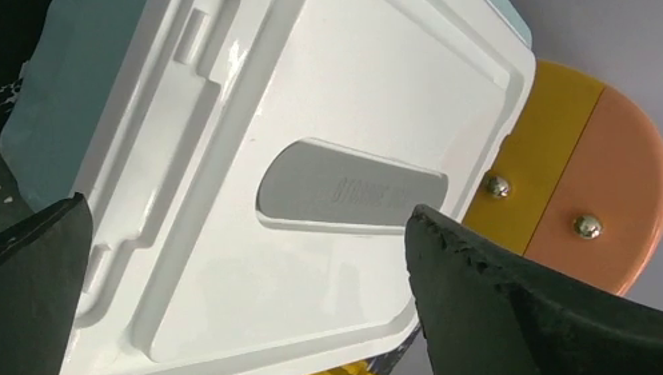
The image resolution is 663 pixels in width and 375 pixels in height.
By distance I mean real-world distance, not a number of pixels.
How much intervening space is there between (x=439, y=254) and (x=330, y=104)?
0.334ft

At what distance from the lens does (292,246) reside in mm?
242

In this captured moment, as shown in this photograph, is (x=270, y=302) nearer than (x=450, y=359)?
No

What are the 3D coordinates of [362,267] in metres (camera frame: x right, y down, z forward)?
(0.014, 0.040, 0.304)

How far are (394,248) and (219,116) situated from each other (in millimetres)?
175

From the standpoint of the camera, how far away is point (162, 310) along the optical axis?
0.194m

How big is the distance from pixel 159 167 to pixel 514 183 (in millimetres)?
407

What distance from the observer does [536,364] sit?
8.7cm

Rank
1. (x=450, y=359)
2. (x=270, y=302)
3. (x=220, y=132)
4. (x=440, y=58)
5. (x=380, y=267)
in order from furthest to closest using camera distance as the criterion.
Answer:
(x=380, y=267)
(x=440, y=58)
(x=270, y=302)
(x=220, y=132)
(x=450, y=359)

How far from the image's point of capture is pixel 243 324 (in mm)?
239

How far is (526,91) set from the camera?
0.376 metres

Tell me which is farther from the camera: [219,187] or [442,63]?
[442,63]

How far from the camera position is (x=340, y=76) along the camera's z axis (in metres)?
0.212

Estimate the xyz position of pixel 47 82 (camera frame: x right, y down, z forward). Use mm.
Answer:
(-131, -48, 249)

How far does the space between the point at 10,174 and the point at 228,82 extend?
0.612ft

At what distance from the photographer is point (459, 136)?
0.328 metres

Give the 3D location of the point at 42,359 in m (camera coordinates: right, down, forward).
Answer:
(-0.059, 0.035, 0.113)

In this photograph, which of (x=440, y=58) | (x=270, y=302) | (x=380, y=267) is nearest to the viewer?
(x=270, y=302)

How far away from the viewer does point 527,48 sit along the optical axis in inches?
13.75

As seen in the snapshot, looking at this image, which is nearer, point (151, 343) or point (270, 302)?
point (151, 343)

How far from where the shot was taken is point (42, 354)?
11.3cm

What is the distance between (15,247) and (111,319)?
0.285ft

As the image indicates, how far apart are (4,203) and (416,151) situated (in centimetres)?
22.2
